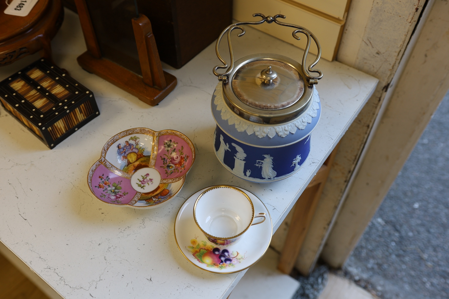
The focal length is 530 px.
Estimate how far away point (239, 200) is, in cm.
65.3
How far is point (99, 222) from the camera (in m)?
0.66
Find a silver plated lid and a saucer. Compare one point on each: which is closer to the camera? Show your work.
Silver plated lid: pixel (267, 80), depth ≈ 61.0 cm
Saucer: pixel (142, 168), depth ≈ 70.8 cm
Depths: 61.0 < 70.8
Answer: silver plated lid
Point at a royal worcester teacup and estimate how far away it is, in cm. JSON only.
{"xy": [225, 214], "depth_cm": 66.0}
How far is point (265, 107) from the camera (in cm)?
59.7
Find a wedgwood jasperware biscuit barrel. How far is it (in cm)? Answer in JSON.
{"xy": [265, 109], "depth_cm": 59.7}
